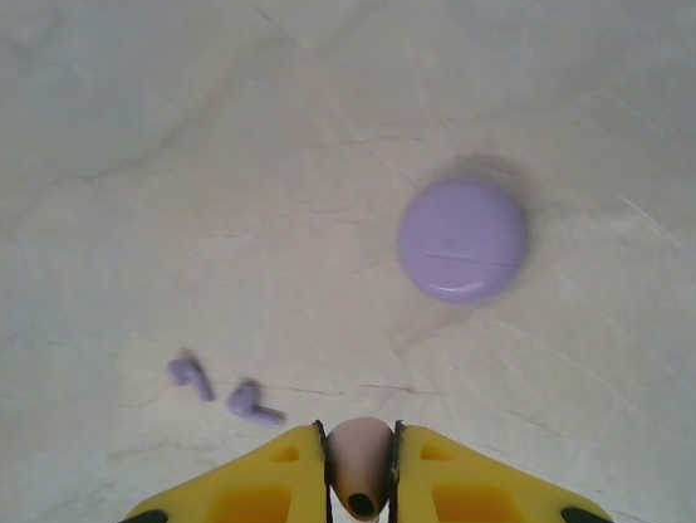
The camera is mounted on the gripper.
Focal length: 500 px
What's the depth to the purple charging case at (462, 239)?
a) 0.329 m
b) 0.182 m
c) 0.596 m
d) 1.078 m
b
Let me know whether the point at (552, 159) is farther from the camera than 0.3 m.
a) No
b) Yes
a
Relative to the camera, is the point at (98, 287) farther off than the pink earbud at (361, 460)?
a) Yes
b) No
a
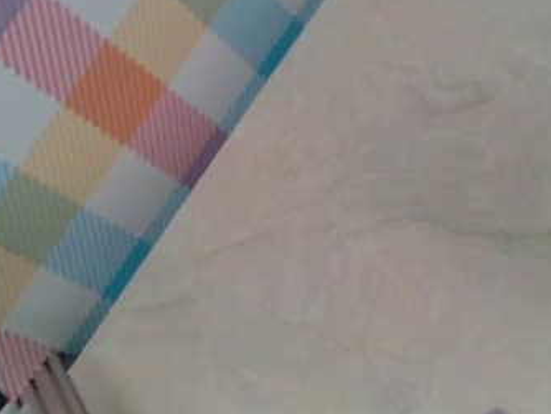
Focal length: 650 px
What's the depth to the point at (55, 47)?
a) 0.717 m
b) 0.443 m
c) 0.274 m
a
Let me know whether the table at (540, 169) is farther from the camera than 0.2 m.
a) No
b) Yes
b
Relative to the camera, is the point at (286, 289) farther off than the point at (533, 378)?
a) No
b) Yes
b
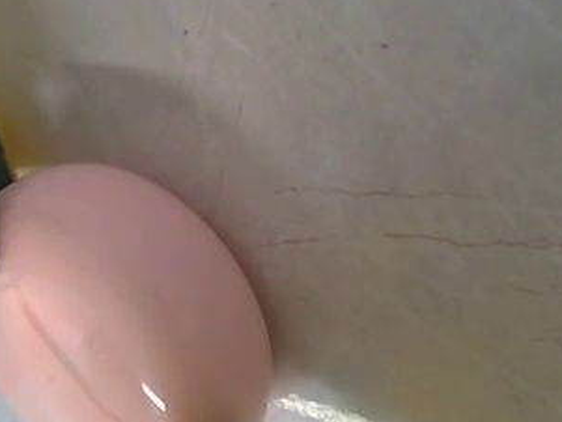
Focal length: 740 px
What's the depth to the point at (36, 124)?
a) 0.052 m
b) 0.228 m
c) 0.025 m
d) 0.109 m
d
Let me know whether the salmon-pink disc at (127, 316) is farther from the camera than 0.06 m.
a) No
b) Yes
b
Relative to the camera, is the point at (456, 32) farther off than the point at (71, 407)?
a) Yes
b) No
b
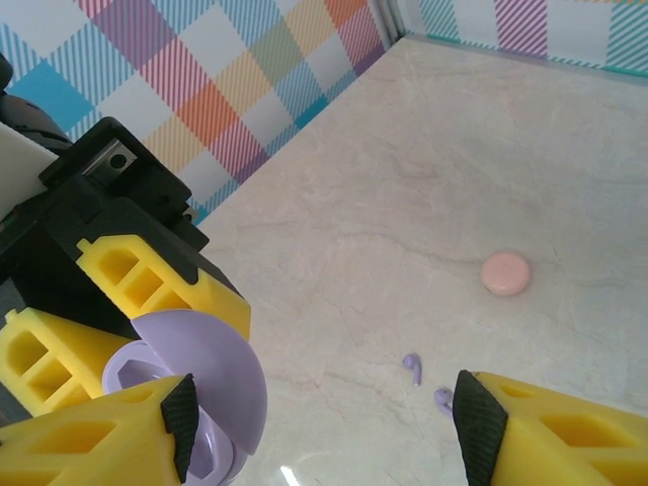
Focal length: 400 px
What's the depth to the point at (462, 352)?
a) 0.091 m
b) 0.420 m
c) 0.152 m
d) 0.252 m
b
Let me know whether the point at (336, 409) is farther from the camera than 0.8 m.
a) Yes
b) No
b
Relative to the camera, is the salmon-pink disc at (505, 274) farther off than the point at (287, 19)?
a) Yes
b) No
b
